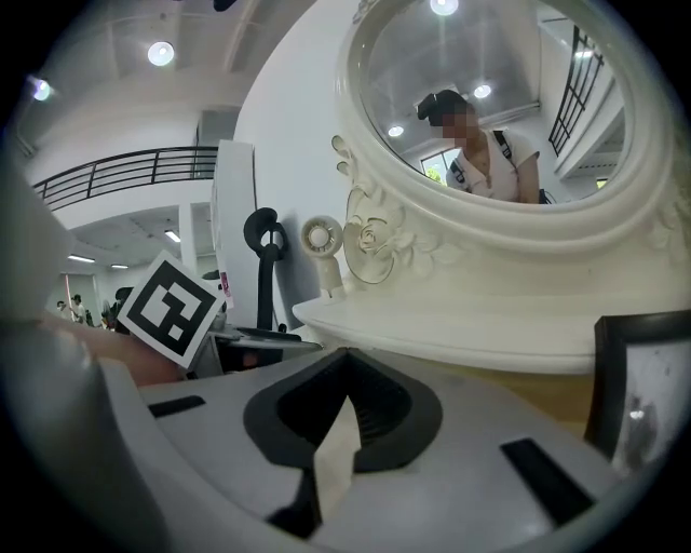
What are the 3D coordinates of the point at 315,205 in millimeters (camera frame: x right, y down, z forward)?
(-93, -194, 450)

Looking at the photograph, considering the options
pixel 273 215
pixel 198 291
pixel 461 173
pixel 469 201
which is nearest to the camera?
pixel 198 291

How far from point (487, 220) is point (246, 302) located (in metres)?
1.142

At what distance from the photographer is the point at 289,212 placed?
0.597m

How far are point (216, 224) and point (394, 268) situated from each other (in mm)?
1268

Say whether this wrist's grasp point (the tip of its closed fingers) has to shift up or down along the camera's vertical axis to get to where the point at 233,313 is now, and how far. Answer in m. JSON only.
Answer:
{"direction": "down", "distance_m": 0.200}

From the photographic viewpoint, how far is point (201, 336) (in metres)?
0.091

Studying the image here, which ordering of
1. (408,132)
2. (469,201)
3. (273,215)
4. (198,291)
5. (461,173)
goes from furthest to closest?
(273,215) → (408,132) → (461,173) → (469,201) → (198,291)

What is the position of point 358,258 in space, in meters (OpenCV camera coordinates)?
(0.021, -0.026, 0.307)

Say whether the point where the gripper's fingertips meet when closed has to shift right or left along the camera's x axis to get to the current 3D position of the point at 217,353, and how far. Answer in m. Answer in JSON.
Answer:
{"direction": "left", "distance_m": 0.094}

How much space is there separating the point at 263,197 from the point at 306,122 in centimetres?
58.1

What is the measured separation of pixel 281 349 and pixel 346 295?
167 millimetres

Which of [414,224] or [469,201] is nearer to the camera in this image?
[469,201]

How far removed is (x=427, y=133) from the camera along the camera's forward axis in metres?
0.196

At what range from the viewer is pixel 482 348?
85 millimetres

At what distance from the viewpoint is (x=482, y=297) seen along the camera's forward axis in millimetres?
167

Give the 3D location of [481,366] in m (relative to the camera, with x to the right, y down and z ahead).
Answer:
(0.087, 0.061, 0.080)

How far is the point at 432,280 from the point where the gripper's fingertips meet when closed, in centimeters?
17.1

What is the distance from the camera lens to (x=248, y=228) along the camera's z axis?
458 mm

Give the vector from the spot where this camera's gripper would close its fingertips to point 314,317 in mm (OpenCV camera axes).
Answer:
(-37, 6, 104)

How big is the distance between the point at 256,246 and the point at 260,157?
32.14 inches

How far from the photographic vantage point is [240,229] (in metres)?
0.929

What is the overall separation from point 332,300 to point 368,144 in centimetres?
27.5

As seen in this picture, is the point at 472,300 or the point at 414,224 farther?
the point at 414,224

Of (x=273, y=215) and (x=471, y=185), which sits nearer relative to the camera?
(x=471, y=185)

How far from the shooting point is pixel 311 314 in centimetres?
22.5

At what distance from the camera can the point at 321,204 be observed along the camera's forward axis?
0.428 m
